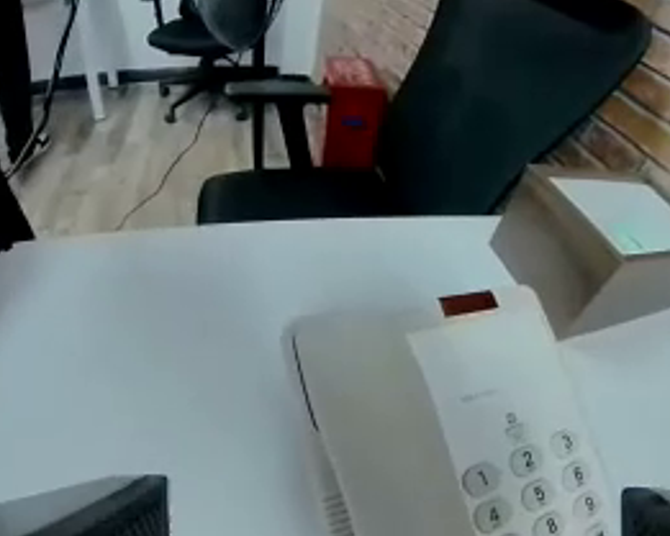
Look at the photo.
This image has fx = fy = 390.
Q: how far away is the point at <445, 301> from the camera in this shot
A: Approx. 22.0 cm.
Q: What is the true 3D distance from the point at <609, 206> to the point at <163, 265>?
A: Approx. 38.7 cm.
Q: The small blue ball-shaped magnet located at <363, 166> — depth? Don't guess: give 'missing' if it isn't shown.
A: missing
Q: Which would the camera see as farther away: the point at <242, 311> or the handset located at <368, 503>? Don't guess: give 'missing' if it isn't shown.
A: The point at <242, 311>.
